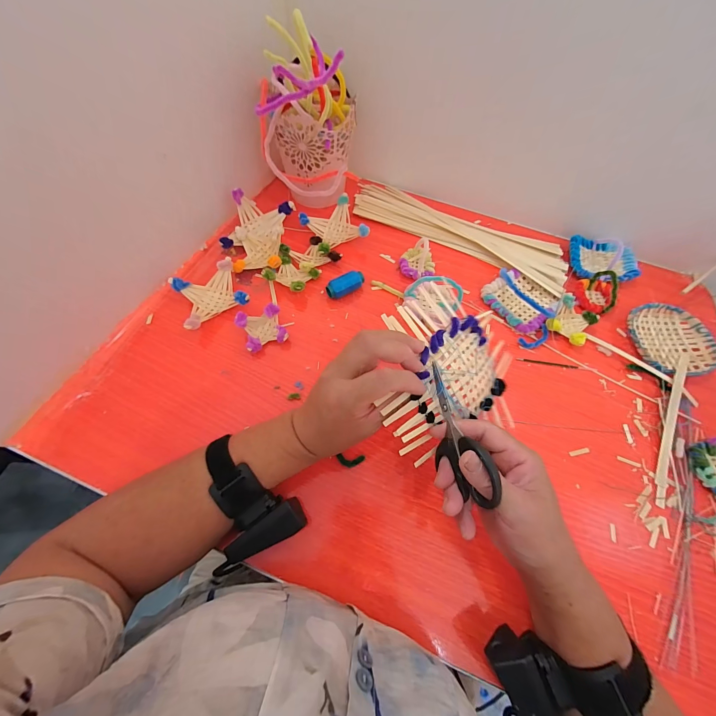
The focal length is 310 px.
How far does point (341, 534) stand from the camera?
307 millimetres

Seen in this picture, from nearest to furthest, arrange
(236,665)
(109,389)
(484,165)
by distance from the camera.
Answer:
(236,665), (109,389), (484,165)

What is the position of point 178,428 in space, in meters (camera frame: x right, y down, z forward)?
(-0.204, 0.080, 0.348)

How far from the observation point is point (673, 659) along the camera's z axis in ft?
0.908

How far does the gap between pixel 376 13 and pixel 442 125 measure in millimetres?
189

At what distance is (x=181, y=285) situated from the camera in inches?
15.98

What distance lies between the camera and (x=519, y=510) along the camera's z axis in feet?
0.714

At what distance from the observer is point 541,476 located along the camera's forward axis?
0.773ft

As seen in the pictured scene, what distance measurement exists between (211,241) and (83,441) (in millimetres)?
311

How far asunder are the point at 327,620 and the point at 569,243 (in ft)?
1.919

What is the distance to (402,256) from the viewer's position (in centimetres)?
47.2

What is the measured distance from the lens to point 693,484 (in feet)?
1.123

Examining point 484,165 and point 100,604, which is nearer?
point 100,604

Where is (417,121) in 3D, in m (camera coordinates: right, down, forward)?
(0.108, -0.429, 0.557)

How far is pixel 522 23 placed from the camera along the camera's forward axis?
1.471 feet

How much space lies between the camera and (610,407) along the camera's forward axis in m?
0.384

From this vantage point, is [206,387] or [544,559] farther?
[206,387]

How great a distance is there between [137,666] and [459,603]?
26.1 cm

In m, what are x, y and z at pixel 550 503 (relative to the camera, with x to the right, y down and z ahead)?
(0.141, 0.106, 0.224)

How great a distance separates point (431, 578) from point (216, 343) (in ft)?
1.204

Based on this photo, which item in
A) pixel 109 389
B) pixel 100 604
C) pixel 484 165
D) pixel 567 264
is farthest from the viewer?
pixel 484 165

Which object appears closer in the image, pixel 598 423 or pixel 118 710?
pixel 118 710

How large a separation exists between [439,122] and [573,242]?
315mm
